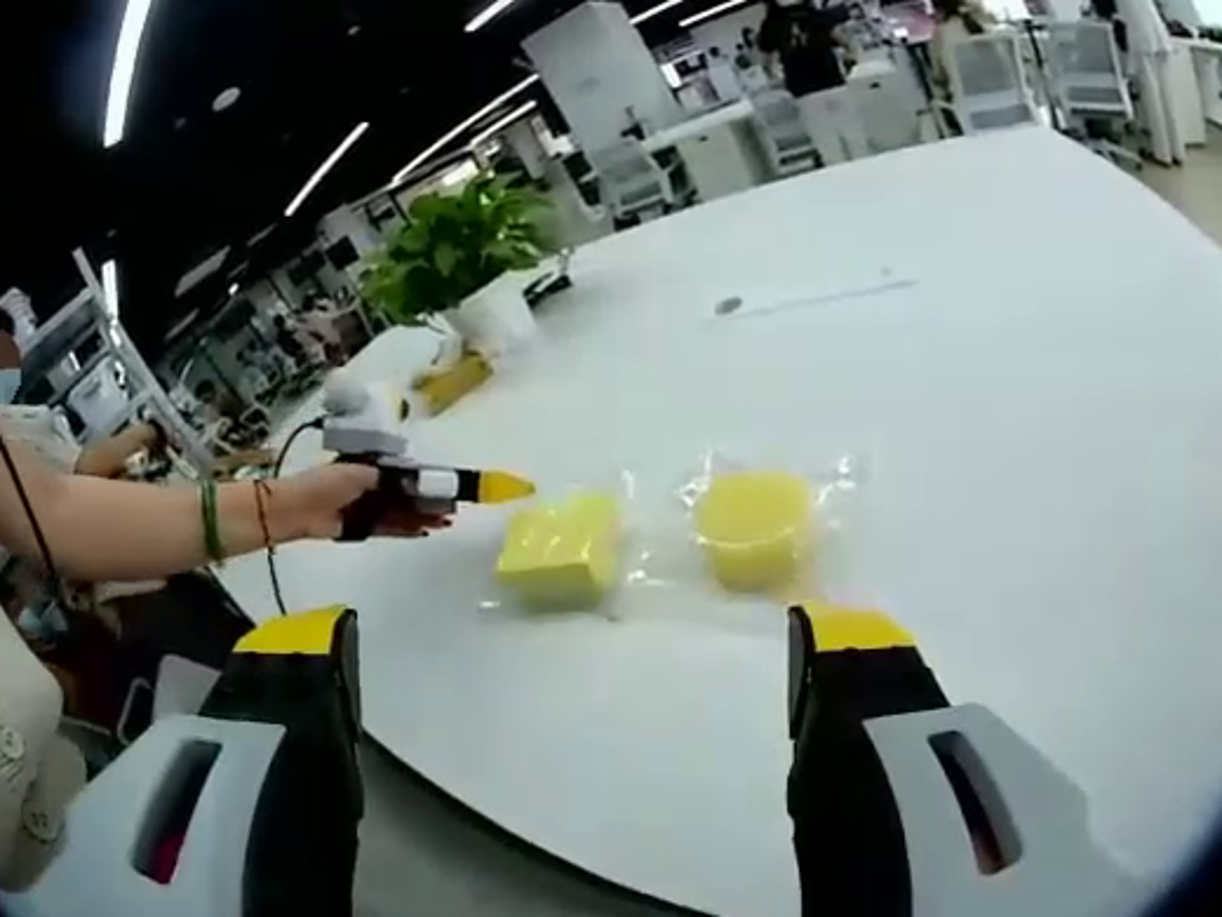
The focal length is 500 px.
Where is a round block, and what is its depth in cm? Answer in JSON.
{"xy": [755, 525], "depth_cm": 28.2}
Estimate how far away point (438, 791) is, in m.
0.252
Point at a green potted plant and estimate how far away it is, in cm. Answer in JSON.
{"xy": [457, 245], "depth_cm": 79.4}
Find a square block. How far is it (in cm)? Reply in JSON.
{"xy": [558, 549], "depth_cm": 35.4}
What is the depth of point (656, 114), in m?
4.907
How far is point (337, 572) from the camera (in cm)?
56.8
